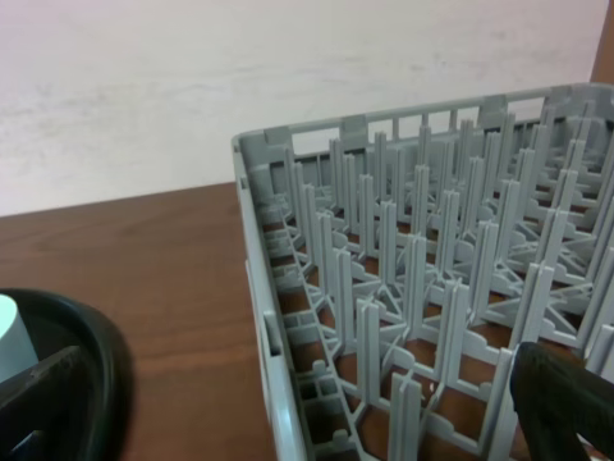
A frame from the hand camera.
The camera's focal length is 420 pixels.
**Question:** I'd like the distance from the camera to the spot at (481,423). Report lengths in mm. Number only.
**Answer:** 248

**Question:** Is it the spot at (220,304) or the spot at (503,359) that's farther from the camera?
**Answer:** spot at (220,304)

**Question:** depth of the spot at (287,304)
Report lengths in mm. Number only.
**Answer:** 358

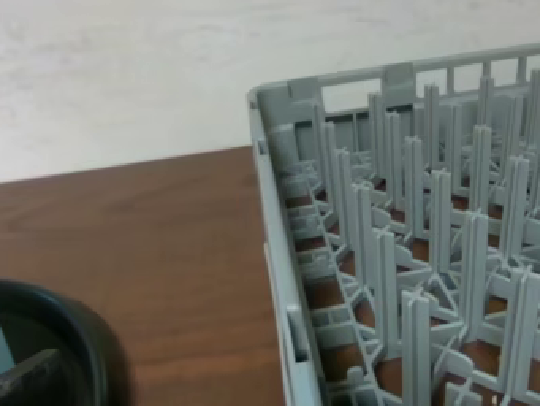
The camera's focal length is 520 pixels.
**Question:** I'd like the distance from the camera to the spot at (282,281). Report lengths in mm. Number only.
**Answer:** 229

**Question:** depth of the spot at (133,200)
Report lengths in mm. Number only.
**Answer:** 544

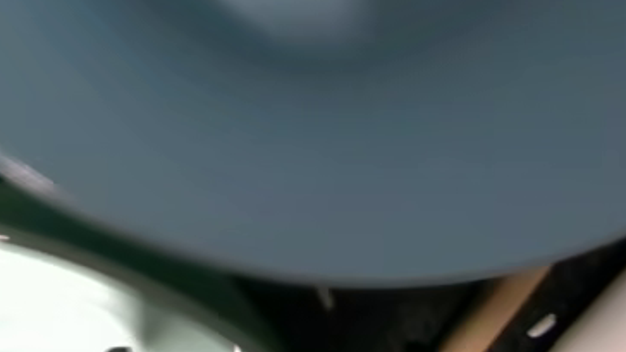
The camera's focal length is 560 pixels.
**Question:** I'd like the distance from the camera to the spot at (384,320). Report lengths in mm. Number only.
**Answer:** 114

**Question:** depth of the spot at (305,251)
Report lengths in mm. Number only.
**Answer:** 61

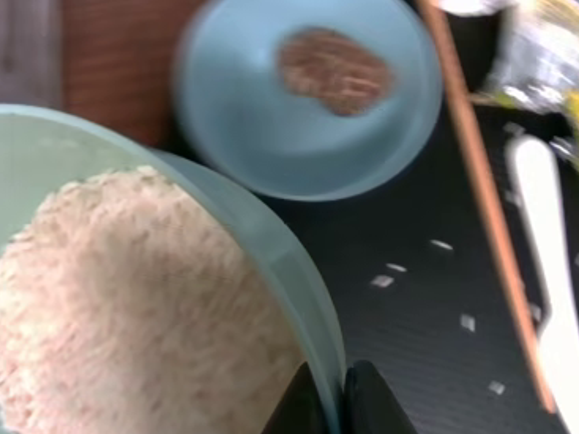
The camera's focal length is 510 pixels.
**Question:** I'd like the distance from the camera to the spot at (235,139). Report lengths in mm. Number only.
**Answer:** 272

**Question:** depth of the spot at (46,324)
Report lengths in mm. Number only.
**Answer:** 135

